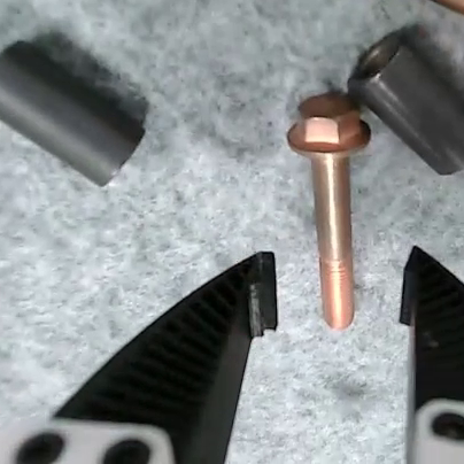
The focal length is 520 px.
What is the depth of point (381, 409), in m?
0.193
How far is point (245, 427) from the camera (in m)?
0.191
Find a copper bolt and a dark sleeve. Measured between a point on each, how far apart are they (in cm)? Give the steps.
Copper bolt: pixel (333, 216), depth ~ 13.5 cm
Dark sleeve: pixel (420, 106), depth ~ 12.2 cm
Gap in the image plane ~ 3.3 cm
Depth gap = 13.5 - 12.2 = 1.3 cm
Straight-line distance = sqrt(gap in the image plane**2 + depth gap**2) = sqrt(3.3**2 + 1.3**2) = 3.5 cm
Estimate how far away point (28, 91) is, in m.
0.116
